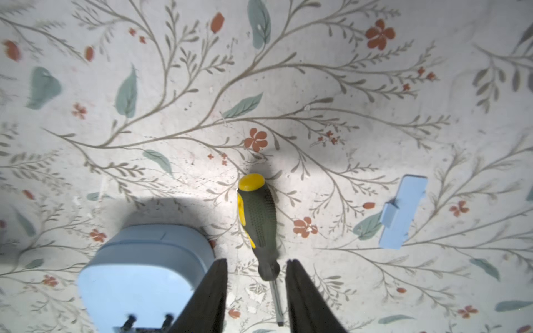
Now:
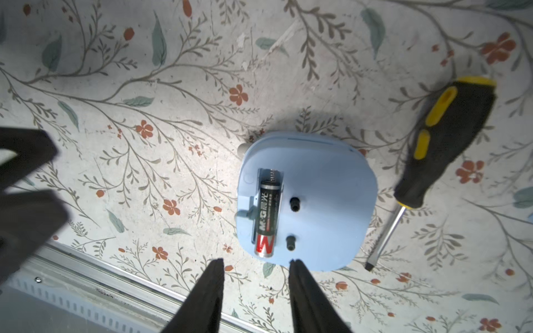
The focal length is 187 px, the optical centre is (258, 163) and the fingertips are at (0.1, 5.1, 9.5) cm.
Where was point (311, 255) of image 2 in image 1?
out of view
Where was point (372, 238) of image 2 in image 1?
[268, 301]
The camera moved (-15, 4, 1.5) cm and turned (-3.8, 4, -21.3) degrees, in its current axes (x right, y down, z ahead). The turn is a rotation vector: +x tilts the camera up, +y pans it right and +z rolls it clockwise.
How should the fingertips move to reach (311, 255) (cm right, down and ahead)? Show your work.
Same point in image 1: out of view, so can't triangulate
Depth by eye ≈ 13.6 cm
Right of the camera ≈ 3.9 cm
Down from the camera ≈ 6.3 cm
From the fingertips = (right, down, depth) - fingertips = (3.9, 6.3, 13.6) - (0.1, 5.1, 9.5) = (3.8, 1.2, 4.1) cm
Between the fingers? no
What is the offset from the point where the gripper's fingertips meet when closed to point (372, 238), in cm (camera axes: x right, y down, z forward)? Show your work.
Same point in image 1: (268, 301)
Lens distortion: small
Corrected for the turn = (268, 301) rotated by (3.8, -4, 21.3) degrees = (208, 276)
Disparity in x = 208 - 372 = -164 px
Pixels from centre = 208 - 258 = -50 px
Depth = (focal length * move right - pixels from centre * move ahead) / disparity = (187 * (-15) - (-50) * 1.5) / (-164) = (-2805 - (-75)) / (-164) = -2730 / (-164) = 16.6 cm
Right of the camera ≈ 10.2 cm
Down from the camera ≈ 6.3 cm
From the fingertips = (right, down, depth) - fingertips = (10.2, 6.3, 16.6) - (0.1, 5.1, 9.5) = (10.1, 1.2, 7.1) cm
Between the fingers? no
